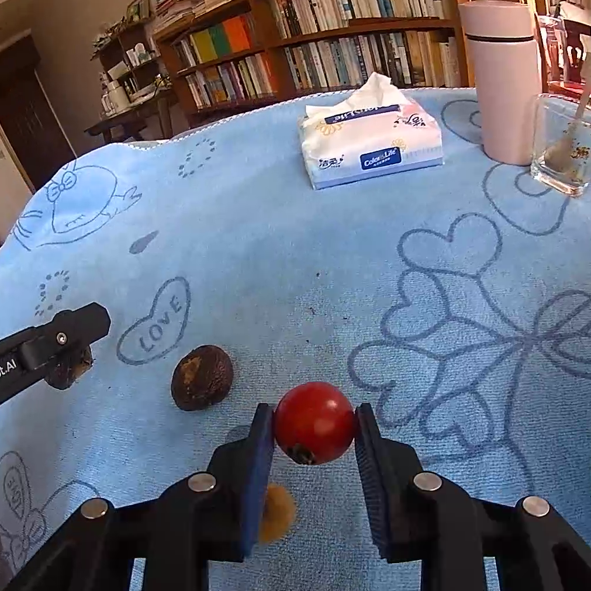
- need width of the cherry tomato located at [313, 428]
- 2.5 cm
